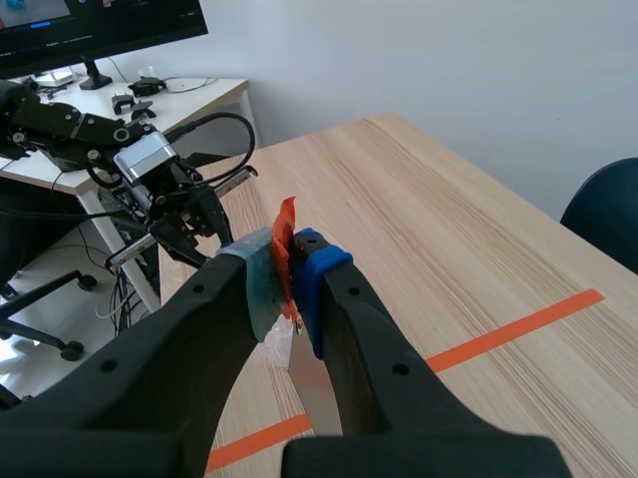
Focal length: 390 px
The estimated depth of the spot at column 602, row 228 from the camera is 58.9 cm.
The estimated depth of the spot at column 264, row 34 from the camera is 122.3 cm.
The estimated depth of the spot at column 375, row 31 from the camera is 106.4 cm.
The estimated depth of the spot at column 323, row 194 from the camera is 74.8 cm.
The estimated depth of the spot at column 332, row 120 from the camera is 132.4 cm.
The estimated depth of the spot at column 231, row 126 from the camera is 150.9 cm.
